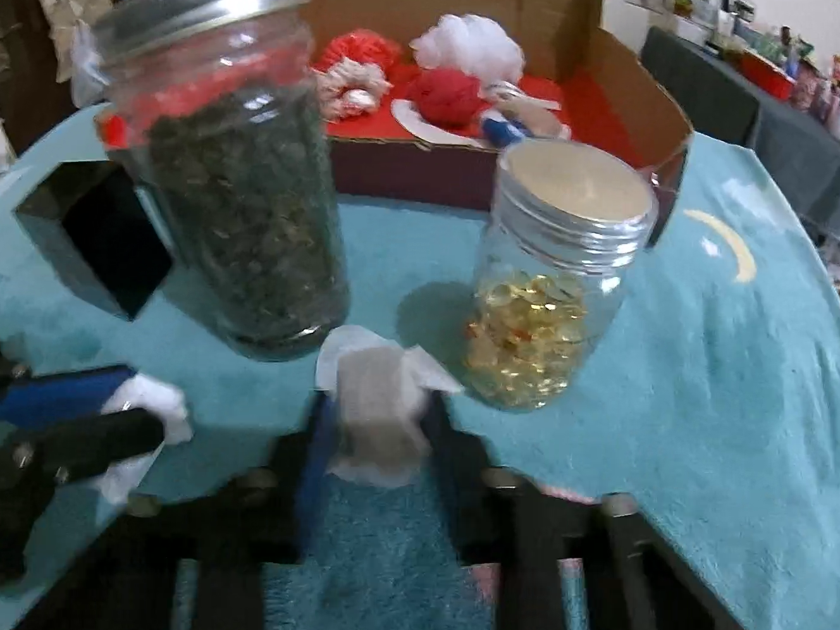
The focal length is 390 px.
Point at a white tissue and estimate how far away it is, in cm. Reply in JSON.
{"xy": [381, 384], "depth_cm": 11.6}
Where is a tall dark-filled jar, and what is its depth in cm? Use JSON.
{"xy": [205, 55], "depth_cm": 6.3}
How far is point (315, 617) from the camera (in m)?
0.085
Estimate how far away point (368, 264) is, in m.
0.173
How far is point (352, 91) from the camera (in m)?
0.246
